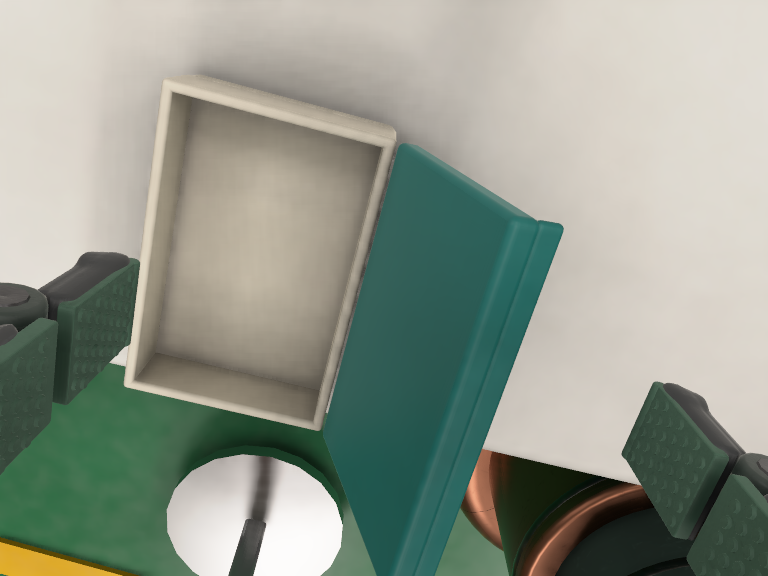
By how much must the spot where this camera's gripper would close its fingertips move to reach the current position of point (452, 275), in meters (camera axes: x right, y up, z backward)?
(0.020, 0.024, -0.040)

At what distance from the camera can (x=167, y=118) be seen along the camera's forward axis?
267 mm

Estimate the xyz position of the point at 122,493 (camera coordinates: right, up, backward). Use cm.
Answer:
(-55.7, -43.8, -135.5)

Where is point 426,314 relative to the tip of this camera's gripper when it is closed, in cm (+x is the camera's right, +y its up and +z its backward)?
(1.3, 1.0, -5.5)

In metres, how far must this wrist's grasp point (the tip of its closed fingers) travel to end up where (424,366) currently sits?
0.054

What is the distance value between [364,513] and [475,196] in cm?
13.7

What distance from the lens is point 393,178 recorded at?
10.48 inches

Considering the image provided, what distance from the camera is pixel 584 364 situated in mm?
357

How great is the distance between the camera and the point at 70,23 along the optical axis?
29.8 centimetres

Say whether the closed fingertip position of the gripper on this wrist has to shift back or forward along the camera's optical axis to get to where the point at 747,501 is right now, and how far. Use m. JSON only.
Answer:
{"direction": "back", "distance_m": 0.043}

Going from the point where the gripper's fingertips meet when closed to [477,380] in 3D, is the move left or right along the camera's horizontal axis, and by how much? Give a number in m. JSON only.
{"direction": "right", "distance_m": 0.027}

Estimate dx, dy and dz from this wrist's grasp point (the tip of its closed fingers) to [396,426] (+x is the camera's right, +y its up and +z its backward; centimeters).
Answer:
(0.2, -3.2, -6.8)

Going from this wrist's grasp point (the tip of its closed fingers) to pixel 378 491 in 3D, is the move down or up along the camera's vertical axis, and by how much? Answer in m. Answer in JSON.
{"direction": "down", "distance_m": 0.060}

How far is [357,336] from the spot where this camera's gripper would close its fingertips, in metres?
0.115

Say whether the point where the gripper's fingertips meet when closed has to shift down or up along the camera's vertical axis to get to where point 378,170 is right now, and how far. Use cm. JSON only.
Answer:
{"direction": "up", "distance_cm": 7.0}

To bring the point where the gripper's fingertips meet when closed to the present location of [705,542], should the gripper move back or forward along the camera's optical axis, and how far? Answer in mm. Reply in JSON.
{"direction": "back", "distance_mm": 34}

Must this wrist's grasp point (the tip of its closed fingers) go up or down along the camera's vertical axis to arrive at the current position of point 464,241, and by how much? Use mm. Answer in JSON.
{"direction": "up", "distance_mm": 35}

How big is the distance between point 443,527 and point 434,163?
13.2cm

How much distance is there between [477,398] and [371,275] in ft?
0.294

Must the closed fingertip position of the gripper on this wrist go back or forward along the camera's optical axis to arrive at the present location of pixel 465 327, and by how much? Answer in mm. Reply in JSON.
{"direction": "forward", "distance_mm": 29}
